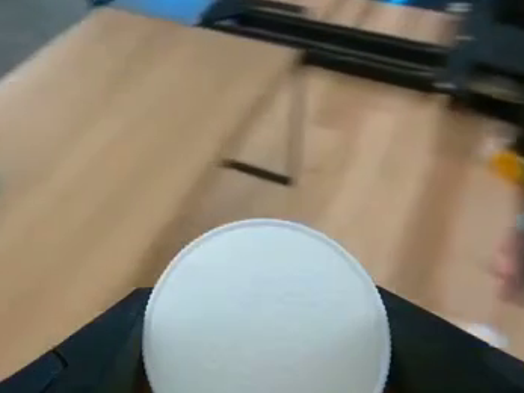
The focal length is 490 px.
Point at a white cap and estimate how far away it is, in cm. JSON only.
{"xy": [268, 339], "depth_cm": 8.6}
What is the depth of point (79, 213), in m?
0.286
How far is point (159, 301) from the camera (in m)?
0.090
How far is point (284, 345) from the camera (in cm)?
8.6
